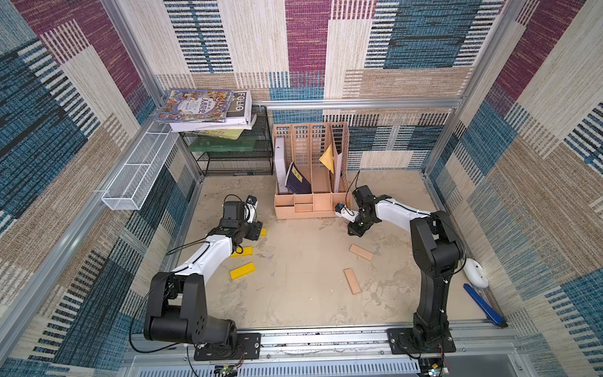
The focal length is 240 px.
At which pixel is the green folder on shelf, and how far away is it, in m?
(246, 143), 1.060 m
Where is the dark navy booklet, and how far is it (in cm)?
(294, 177), 105.3 cm
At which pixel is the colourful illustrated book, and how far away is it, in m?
(187, 108), 0.819 m
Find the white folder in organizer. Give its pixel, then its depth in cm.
(280, 155), 100.2 cm
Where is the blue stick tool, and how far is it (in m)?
(476, 299), 0.839 m
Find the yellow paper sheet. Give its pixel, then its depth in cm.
(327, 158), 92.3 cm
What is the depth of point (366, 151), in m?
1.18
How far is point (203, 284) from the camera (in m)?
0.46
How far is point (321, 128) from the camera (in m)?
1.08
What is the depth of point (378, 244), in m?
0.98
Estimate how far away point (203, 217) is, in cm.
107.8
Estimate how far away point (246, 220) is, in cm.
82.9
